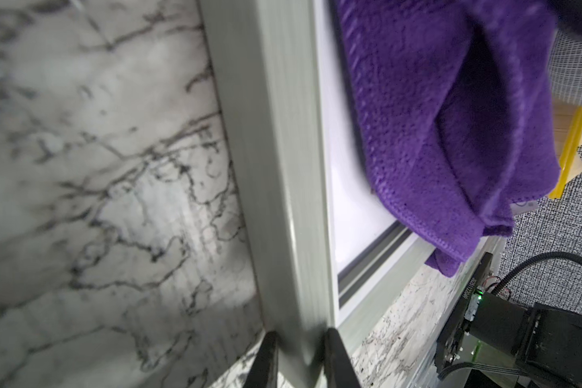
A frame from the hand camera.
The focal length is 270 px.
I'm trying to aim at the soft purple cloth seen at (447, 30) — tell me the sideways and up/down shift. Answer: right: 4.1 cm and up: 9.0 cm
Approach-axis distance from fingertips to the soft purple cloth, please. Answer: 1.7 cm
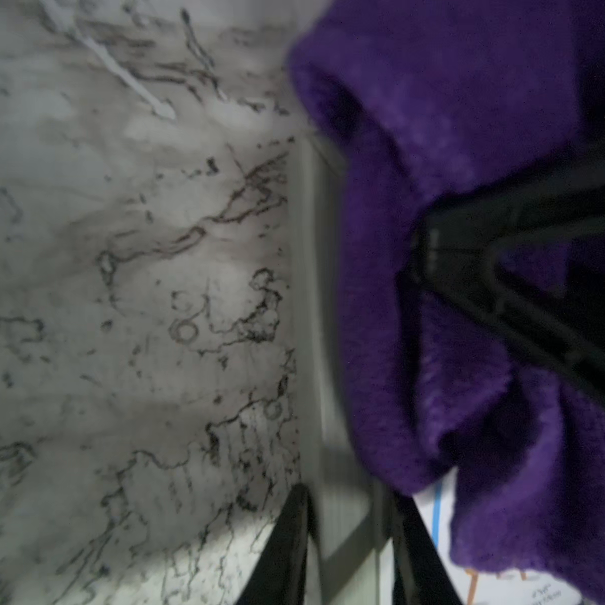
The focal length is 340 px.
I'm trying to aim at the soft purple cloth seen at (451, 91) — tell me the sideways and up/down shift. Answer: right: 1.8 cm and up: 9.2 cm
